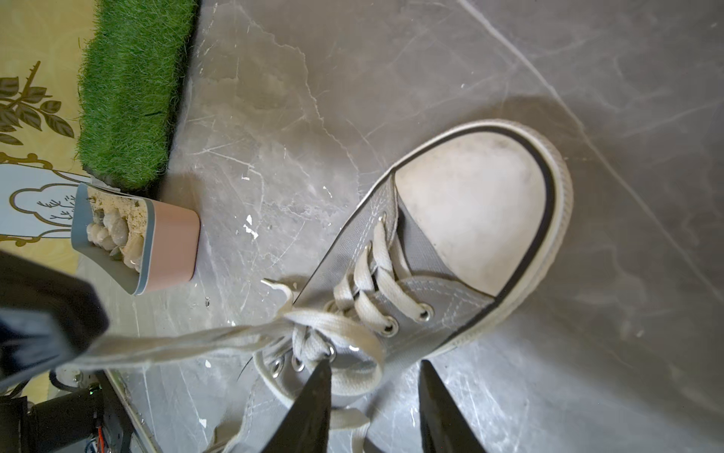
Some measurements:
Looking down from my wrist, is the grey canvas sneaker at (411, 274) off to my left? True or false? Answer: false
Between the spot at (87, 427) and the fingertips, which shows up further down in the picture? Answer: the spot at (87, 427)
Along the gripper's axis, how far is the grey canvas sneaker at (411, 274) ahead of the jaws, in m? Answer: 0.030 meters
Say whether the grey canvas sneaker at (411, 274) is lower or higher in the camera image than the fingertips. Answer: higher
